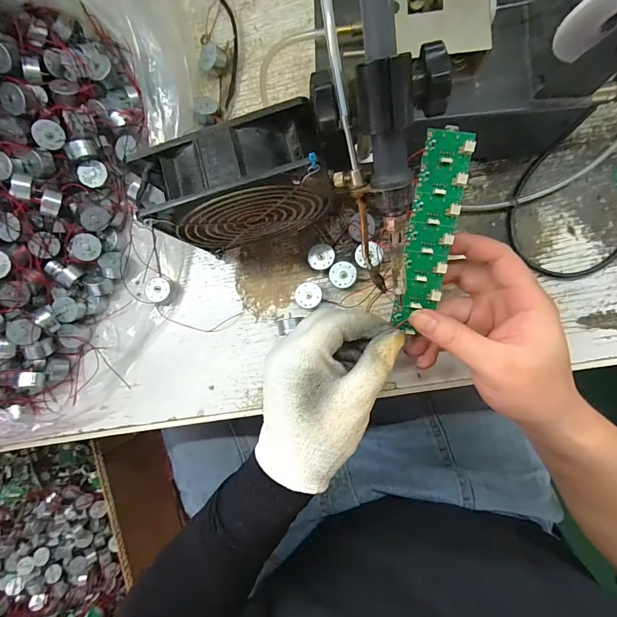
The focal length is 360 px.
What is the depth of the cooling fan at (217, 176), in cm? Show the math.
Opposite edges: (137, 211), (323, 161)
True span ≈ 14.5 cm
Span in pixels = √((323 − 137)² + (211 − 161)²) = 193 px
Distance = focal length × true span / span in pixels = 360 × 14.5 / 193 = 27.0 cm
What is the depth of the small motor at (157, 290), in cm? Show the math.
Opposite edges: (157, 276), (157, 303)
True span ≈ 2.5 cm
Span in pixels = 303 − 276 = 27 px
Distance = focal length × true span / span in pixels = 360 × 2.5 / 27 = 33.3 cm
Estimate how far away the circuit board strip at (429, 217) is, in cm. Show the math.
Opposite edges: (453, 129), (405, 332)
True span ≈ 14.4 cm
Span in pixels = √((453 − 405)² + (332 − 129)²) = 209 px
Distance = focal length × true span / span in pixels = 360 × 14.4 / 209 = 24.8 cm
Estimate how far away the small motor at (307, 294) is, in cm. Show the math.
Opposite edges: (307, 281), (307, 310)
True span ≈ 2.5 cm
Span in pixels = 310 − 281 = 29 px
Distance = focal length × true span / span in pixels = 360 × 2.5 / 29 = 31.0 cm
